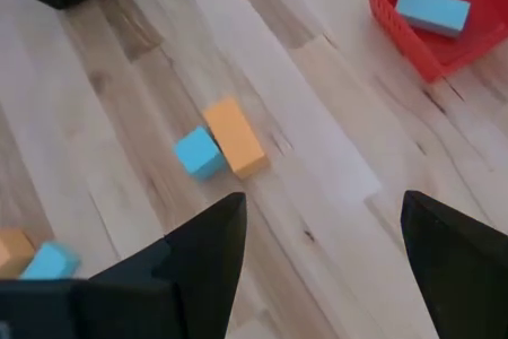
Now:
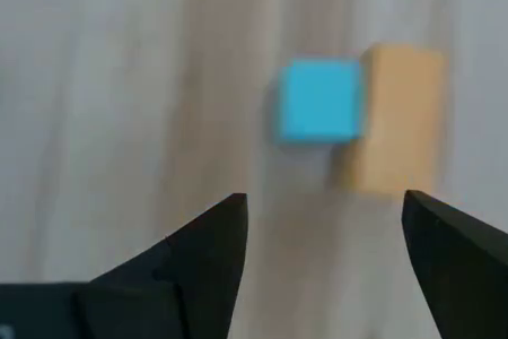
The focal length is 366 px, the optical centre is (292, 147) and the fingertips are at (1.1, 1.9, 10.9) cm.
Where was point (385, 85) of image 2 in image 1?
[215, 126]
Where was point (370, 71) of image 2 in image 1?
[207, 125]
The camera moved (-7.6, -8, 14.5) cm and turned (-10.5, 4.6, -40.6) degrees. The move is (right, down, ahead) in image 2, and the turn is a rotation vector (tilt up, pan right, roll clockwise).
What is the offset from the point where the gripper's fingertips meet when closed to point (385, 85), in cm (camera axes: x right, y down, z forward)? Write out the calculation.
In image 1: (215, 126)
Lens distortion: small
With the camera's turn undone = (215, 126) rotated by (10.5, -4.6, 40.6) degrees = (240, 3)
Shift in x = 240 − 385 = -145 px
Pixels from centre = 240 − 292 = -52 px
Depth = (focal length × move right − pixels from centre × move ahead) / shift = (366 × (-7.6) − (-52) × 14.5) / (-145) = (-2781.6 − (-754)) / (-145) = -2027.6 / (-145) = 14.0 cm
Right of the camera = (x − centre x) × depth / focal length = (385 − 292) × 14.0 / 366 = 3.6 cm
Down from the camera = (y − centre y) × depth / focal length = (85 − 147) × 14.0 / 366 = -2.4 cm
Offset = (right, down, depth) − fingertips = (3.6, -2.4, 14.0) − (1.1, 1.9, 10.9) = (2.5, -4.3, 3.1) cm
If I closed now, would that point be between the fingertips? no
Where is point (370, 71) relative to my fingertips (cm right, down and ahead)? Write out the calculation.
In image 1: (207, 125)
Lens distortion: small
With the camera's turn undone = (207, 125) rotated by (10.5, -4.6, 40.6) degrees = (235, -4)
Shift in x = 235 − 370 = -135 px
Pixels from centre = 235 − 292 = -57 px
Depth = (focal length × move right − pixels from centre × move ahead) / shift = (366 × (-7.6) − (-57) × 14.5) / (-135) = (-2781.6 − (-826.5)) / (-135) = -1955.1 / (-135) = 14.5 cm
Right of the camera = (x − centre x) × depth / focal length = (370 − 292) × 14.5 / 366 = 3.1 cm
Down from the camera = (y − centre y) × depth / focal length = (71 − 147) × 14.5 / 366 = -3.0 cm
Offset = (right, down, depth) − fingertips = (3.1, -3.0, 14.5) − (1.1, 1.9, 10.9) = (2.0, -4.9, 3.6) cm
If I closed now, would that point be between the fingertips? no
